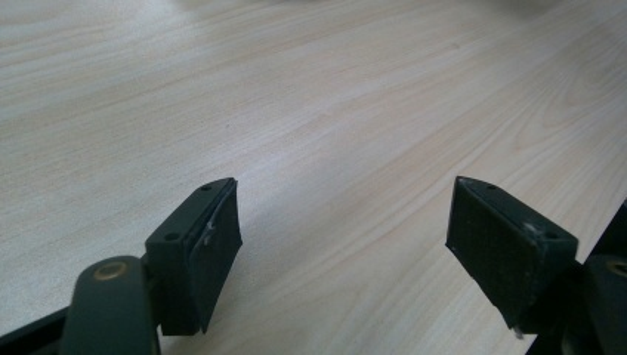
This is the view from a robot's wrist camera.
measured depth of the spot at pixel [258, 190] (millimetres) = 140
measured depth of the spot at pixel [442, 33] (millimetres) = 226
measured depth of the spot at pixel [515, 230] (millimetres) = 71
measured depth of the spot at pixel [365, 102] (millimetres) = 178
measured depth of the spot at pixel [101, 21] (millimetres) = 146
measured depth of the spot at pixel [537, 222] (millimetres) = 71
